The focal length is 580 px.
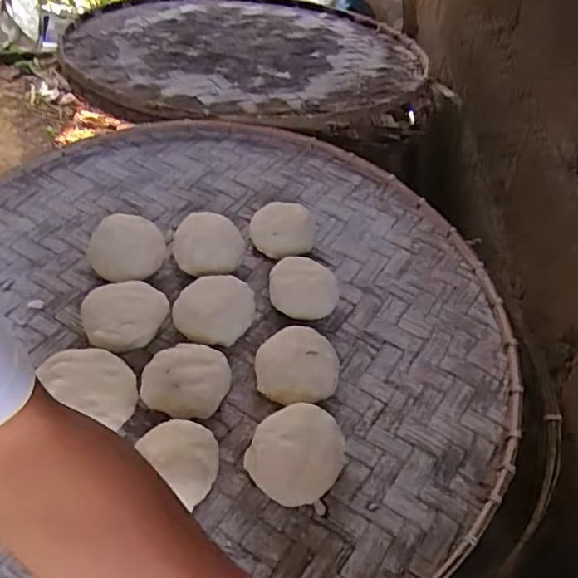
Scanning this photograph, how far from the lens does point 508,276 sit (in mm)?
843

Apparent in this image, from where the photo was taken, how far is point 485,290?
743 mm

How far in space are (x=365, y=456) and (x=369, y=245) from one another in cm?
29.6

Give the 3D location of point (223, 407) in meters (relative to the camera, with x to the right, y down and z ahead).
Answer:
(-0.068, 0.123, 0.602)

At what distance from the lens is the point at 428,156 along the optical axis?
100.0 cm

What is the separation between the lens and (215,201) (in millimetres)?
793

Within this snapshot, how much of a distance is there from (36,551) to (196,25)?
1.027 m

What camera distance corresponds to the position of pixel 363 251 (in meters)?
0.772

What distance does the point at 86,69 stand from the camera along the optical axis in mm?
956

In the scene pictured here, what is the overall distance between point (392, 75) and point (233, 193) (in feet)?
1.476

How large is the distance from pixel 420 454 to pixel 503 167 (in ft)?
1.582

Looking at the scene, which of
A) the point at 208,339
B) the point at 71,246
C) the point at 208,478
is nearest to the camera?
the point at 208,478

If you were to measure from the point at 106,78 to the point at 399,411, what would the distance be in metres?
0.703

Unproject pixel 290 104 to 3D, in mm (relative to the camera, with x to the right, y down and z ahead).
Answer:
(2, -295, 923)

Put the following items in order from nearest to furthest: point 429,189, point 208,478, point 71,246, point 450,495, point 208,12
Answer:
point 208,478, point 450,495, point 71,246, point 429,189, point 208,12

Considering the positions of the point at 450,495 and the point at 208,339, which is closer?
the point at 450,495

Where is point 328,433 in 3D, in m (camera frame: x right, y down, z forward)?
(0.038, 0.138, 0.555)

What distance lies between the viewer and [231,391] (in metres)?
0.612

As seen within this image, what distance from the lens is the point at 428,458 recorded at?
594 millimetres

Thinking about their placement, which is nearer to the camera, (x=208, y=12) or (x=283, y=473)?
(x=283, y=473)

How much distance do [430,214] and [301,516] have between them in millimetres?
463

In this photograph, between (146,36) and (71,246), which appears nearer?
(71,246)

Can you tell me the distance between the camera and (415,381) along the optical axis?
0.656m
